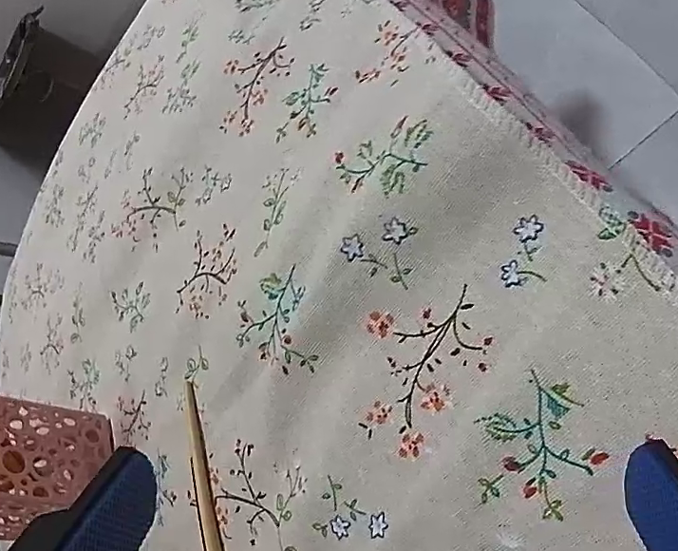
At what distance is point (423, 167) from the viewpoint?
197 millimetres

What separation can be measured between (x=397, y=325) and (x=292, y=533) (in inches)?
3.79

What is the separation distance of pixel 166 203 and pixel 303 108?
0.402 ft

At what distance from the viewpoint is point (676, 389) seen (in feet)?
0.443

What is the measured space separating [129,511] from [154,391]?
0.236m

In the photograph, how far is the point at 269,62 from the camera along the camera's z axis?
12.36 inches

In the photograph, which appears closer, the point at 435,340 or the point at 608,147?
the point at 435,340

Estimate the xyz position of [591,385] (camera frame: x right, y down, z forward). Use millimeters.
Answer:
(71, 31, 153)

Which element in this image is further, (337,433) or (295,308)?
(295,308)

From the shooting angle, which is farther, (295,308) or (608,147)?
(608,147)

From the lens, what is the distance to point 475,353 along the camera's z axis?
7.25 inches

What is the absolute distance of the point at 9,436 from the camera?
0.978 ft

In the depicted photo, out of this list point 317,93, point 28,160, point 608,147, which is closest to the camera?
point 317,93

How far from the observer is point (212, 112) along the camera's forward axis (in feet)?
1.097

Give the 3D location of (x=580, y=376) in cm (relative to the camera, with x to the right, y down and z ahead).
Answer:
(6.9, 2.9, 15.6)

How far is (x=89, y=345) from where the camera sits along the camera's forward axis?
39.7 centimetres

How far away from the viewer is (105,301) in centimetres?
38.9

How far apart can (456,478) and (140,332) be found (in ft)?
0.773

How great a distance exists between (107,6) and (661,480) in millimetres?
1328

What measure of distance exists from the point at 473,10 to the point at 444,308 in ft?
0.866

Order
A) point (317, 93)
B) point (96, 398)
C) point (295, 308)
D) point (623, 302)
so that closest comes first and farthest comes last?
point (623, 302)
point (295, 308)
point (317, 93)
point (96, 398)

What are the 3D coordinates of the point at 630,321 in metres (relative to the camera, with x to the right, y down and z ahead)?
(0.081, 0.013, 0.149)

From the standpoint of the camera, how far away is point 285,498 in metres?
0.228
